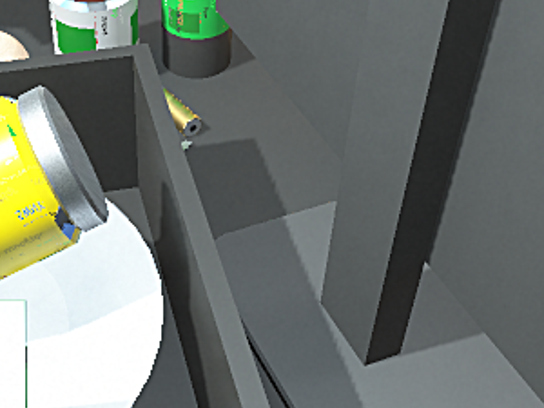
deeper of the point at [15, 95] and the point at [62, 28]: point at [62, 28]
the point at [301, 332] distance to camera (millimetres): 587
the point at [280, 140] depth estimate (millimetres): 741
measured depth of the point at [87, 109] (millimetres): 624
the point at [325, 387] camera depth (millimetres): 558
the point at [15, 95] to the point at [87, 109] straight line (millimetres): 51
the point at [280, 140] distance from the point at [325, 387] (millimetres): 243
